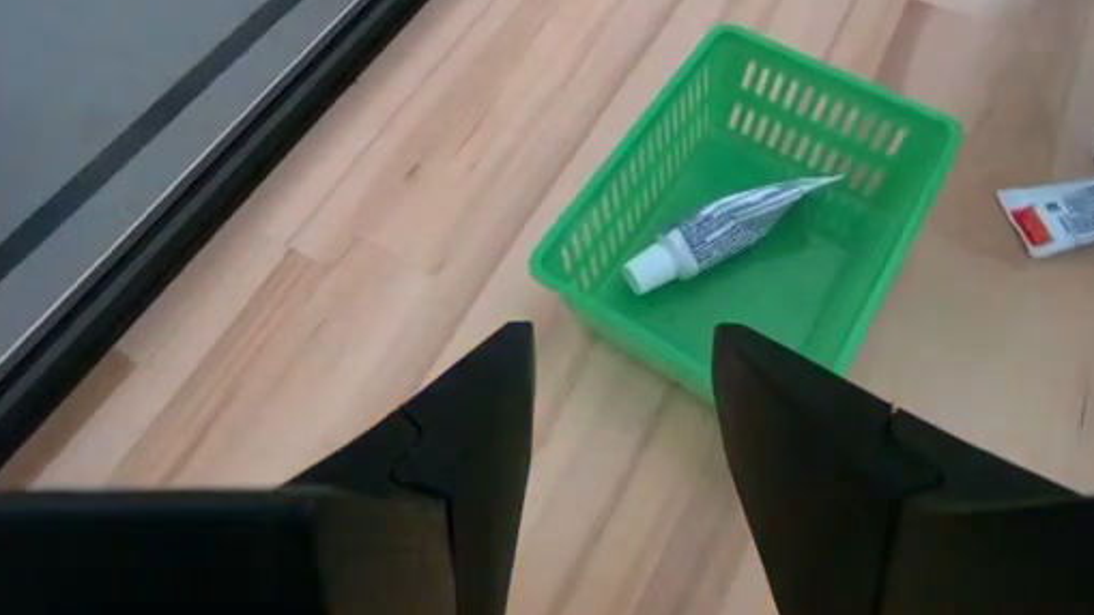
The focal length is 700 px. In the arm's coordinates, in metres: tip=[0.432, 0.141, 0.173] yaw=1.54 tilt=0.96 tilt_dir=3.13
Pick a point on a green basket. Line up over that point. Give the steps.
Green basket: at (761, 117)
Going straight down, the gripper lands at: (610, 568)
Error right in the picture: about 0.076 m
Error up in the picture: about 0.185 m
Picture right, in the arm's axes = (cos(yaw), sin(yaw)) = (cos(1.54), sin(1.54)) = (0.031, 1.000)
Picture up, in the arm's axes = (-sin(yaw), cos(yaw)) = (-1.000, 0.031)
Move = error right * picture right + error up * picture up = 0.076 * (0.031, 1.000) + 0.185 * (-1.000, 0.031) = (-0.183, 0.082) m
Target = tip + move = (0.432, 0.141) + (-0.183, 0.082) = (0.249, 0.223) m
Distance to move = sqrt((-0.183)^2 + 0.082^2) = 0.201 m
Lined up to begin with (within 0.02 m)? 0.201 >= 0.02, so no
